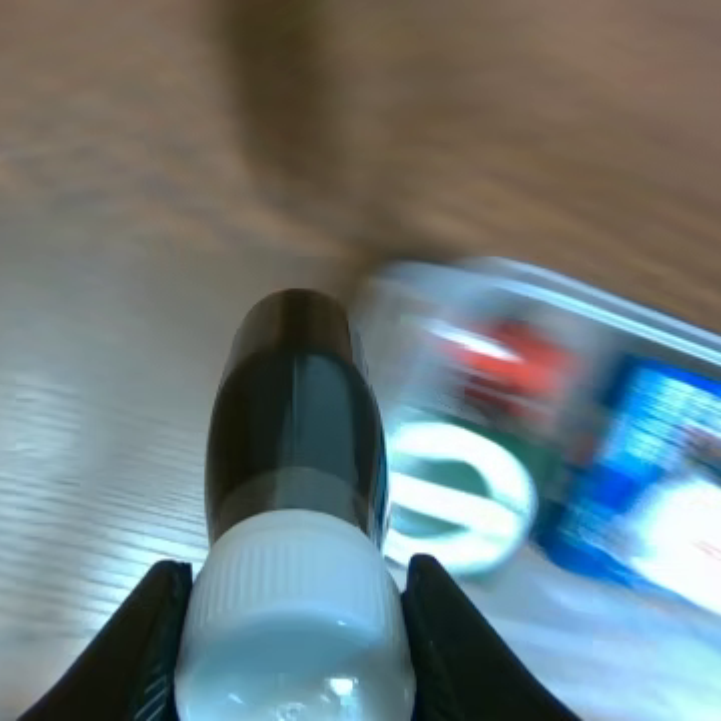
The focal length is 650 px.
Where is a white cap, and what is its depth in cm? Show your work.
Pixel: (293, 651)
Edges: (187, 615), (401, 615)
Size in the image = 401 - 187 = 214 px
Actual size: about 2.5 cm
Depth = focal length * actual size / size in the image = 650 * 2.5 / 214 = 7.6 cm
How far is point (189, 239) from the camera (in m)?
0.255
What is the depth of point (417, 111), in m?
0.254
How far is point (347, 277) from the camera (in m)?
0.268
